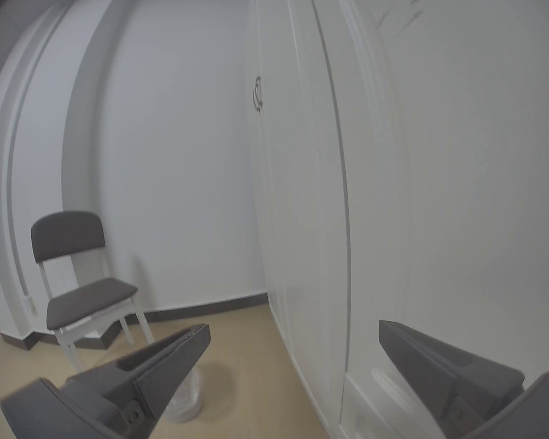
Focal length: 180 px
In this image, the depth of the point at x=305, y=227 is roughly 11.9 in.
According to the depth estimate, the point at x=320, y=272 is 10.3 in from the camera.
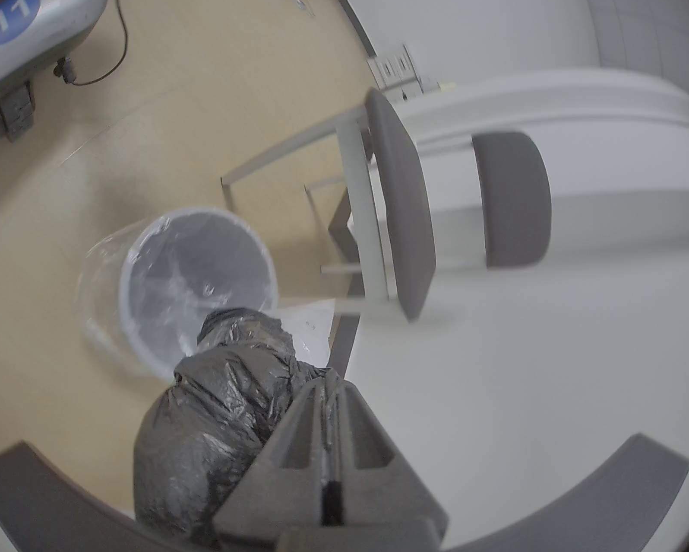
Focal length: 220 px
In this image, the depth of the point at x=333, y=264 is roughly 38.8 in.
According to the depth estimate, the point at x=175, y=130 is 14.9 in from the camera.
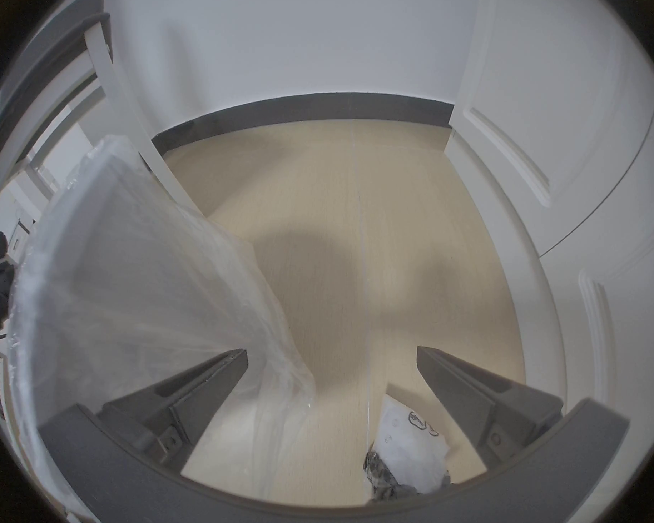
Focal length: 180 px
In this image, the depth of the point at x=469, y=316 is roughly 8.9 in.
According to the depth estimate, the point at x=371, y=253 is 11.2 in from the camera.
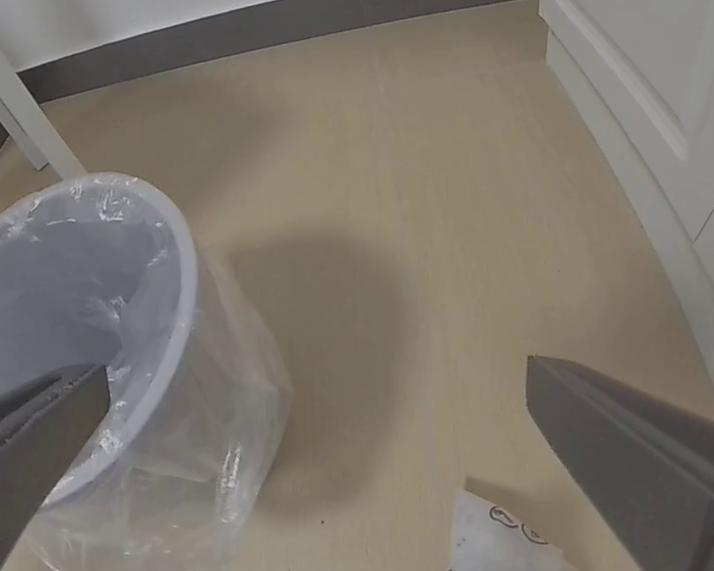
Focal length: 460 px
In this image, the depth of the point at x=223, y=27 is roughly 28.4 in.
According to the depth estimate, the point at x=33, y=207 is 11.3 in from the camera.
